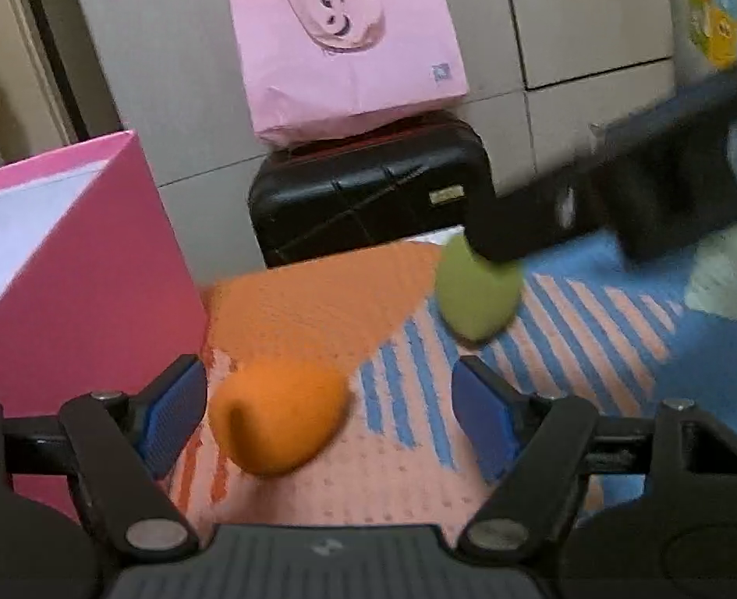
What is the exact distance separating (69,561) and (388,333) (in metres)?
0.22

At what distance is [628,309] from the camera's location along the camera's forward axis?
23.8 cm

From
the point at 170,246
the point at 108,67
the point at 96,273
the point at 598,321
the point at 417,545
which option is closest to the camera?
the point at 417,545

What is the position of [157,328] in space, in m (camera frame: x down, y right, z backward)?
(0.013, -0.087, -0.231)

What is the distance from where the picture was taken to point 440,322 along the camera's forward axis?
26.5 cm

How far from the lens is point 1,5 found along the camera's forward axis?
816 millimetres

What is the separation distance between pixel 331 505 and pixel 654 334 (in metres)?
0.14

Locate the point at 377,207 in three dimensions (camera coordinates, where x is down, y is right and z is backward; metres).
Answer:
(-0.126, 0.012, -0.791)

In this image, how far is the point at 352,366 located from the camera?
0.831 feet

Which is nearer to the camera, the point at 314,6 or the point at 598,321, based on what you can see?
the point at 598,321

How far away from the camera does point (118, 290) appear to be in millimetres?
200

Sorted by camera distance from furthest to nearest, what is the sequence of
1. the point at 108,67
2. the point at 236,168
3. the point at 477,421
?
the point at 236,168, the point at 108,67, the point at 477,421

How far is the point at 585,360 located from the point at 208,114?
2.739ft

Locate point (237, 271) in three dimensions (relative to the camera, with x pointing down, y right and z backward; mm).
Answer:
(-50, -244, -1069)

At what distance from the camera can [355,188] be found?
2.550ft

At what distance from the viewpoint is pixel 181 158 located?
36.98 inches

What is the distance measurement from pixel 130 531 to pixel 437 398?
17.4 centimetres

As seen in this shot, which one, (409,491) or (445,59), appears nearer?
(409,491)

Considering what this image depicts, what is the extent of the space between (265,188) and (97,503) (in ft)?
2.51

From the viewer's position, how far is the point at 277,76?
771 millimetres

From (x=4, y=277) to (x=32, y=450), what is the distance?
0.777 feet

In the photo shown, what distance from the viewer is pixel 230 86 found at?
0.89 metres
